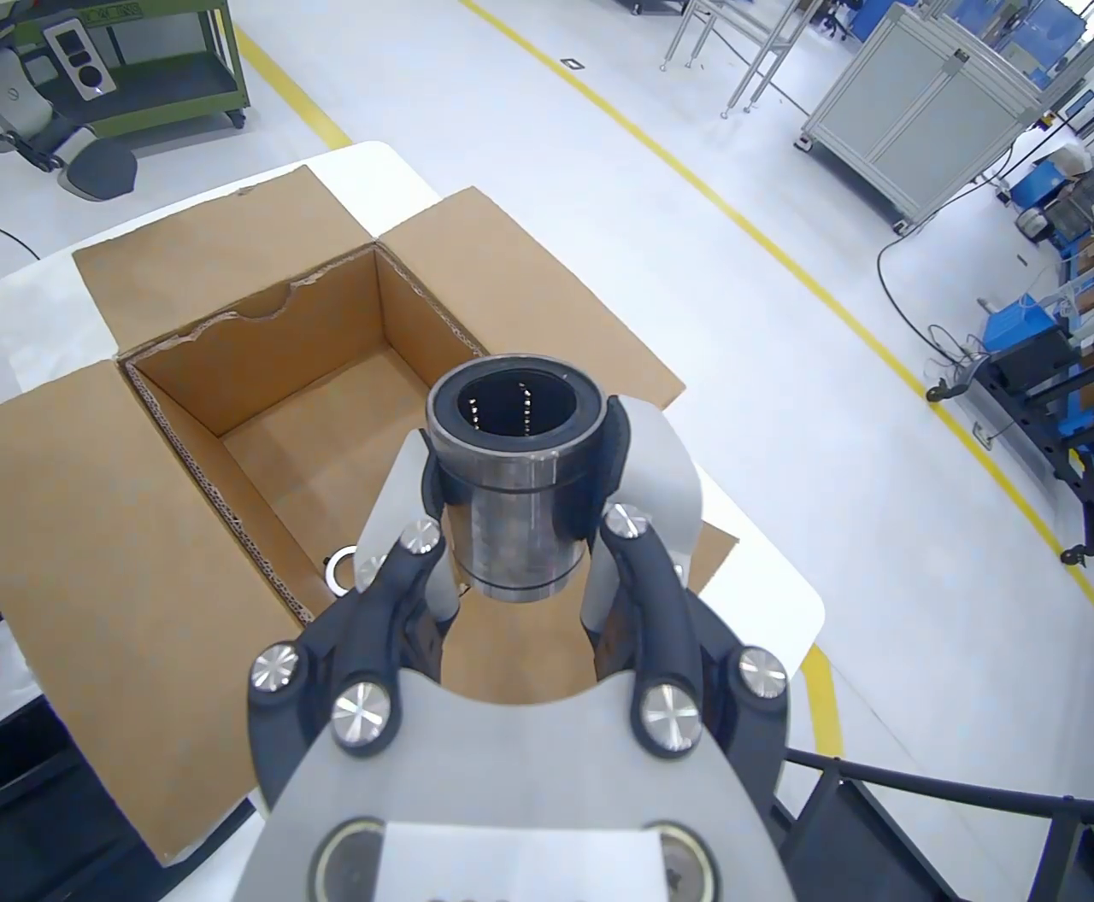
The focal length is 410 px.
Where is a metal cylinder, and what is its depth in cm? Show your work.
Position in the image: (514, 424)
Endpoints: (516, 355), (516, 601)
Span in pixels = 601 - 355 = 246 px
Physical span ~ 7.6 cm
Depth = focal length * physical span / span in pixels = 410 * 7.6 / 246 = 12.7 cm
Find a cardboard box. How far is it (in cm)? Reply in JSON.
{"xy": [184, 483], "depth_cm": 27.0}
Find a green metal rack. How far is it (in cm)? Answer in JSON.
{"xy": [202, 83], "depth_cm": 132.0}
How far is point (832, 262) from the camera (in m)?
2.061
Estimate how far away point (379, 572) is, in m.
0.081
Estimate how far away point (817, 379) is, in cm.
163.5
